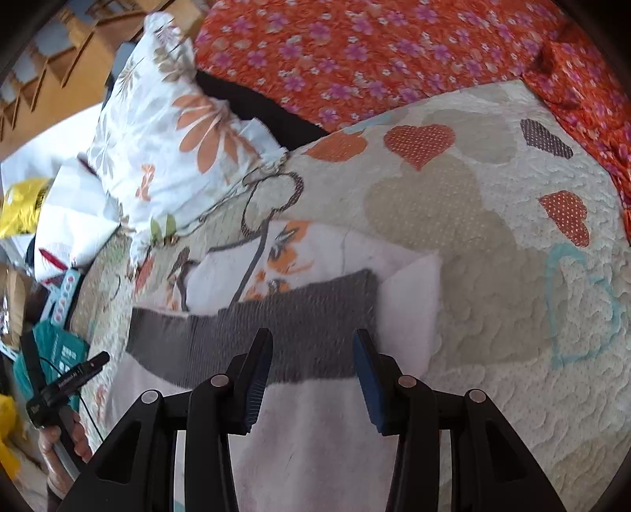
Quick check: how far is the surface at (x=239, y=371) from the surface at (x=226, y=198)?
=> Just about 34.4 cm.
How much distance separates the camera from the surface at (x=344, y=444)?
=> Maybe 10.7 cm.
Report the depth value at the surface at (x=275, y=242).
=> 24.6 cm from the camera.
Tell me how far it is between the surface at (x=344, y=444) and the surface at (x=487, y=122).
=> About 34.8 cm, straight-line.
